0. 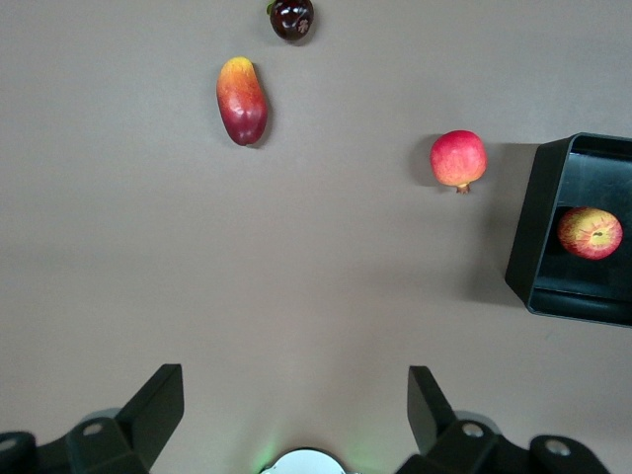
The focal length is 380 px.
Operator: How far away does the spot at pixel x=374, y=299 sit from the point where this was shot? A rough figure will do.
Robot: Approx. 0.64 m
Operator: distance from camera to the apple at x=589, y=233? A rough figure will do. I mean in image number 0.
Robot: Approx. 0.52 m
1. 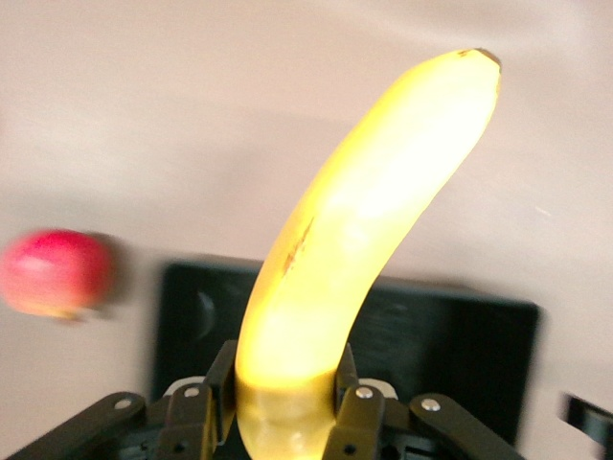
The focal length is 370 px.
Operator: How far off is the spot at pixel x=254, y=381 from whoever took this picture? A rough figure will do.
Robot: Approx. 0.12 m
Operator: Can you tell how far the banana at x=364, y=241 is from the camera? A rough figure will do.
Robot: Approx. 0.12 m
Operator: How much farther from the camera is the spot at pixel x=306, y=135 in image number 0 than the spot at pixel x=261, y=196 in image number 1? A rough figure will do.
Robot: 0.21 m
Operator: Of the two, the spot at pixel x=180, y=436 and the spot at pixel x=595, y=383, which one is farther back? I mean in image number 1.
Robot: The spot at pixel x=595, y=383
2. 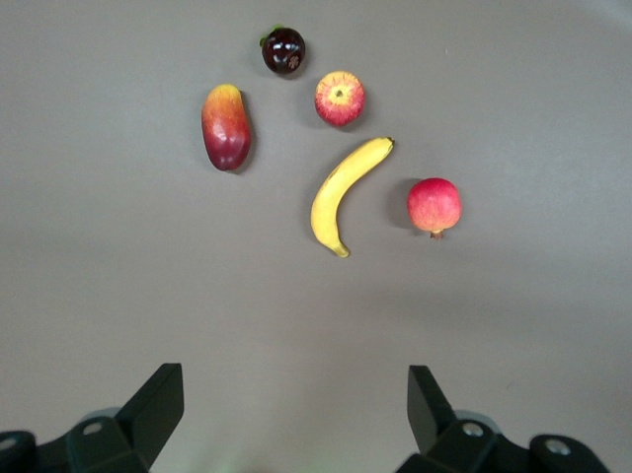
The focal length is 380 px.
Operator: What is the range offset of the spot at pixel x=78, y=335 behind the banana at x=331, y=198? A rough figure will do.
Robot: Approx. 0.09 m
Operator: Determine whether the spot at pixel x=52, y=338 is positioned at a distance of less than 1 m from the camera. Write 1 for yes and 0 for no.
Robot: 1
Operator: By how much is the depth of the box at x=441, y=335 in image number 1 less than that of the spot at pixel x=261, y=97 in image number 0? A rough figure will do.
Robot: 0.16 m
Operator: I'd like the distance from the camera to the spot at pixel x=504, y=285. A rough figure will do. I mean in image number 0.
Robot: Approx. 0.62 m
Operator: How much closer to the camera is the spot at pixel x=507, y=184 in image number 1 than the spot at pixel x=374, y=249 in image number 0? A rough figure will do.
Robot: 0.22 m
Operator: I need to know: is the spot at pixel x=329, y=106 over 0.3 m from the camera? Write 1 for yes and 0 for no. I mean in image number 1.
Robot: 1
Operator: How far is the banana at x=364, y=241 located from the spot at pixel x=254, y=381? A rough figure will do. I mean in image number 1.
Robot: Approx. 0.06 m
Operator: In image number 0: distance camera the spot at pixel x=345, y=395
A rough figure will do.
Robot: Approx. 0.68 m
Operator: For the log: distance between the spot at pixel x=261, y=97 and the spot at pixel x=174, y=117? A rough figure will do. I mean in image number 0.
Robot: Approx. 0.15 m
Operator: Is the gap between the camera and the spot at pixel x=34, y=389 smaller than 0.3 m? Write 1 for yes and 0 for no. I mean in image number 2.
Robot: 0
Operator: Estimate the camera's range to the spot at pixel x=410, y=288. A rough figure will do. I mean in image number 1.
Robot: Approx. 0.38 m
